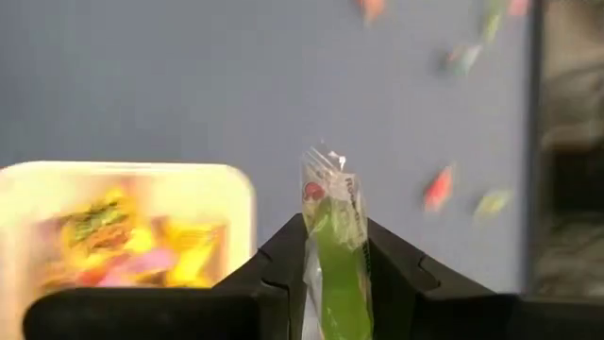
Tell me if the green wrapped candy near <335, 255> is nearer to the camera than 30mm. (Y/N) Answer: N
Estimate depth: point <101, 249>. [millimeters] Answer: 209mm
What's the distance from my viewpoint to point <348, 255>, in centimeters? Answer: 8.3cm
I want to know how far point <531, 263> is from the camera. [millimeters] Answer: 538mm
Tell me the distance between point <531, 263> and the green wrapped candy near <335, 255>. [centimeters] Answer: 61.7cm
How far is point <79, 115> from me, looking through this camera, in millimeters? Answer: 229mm
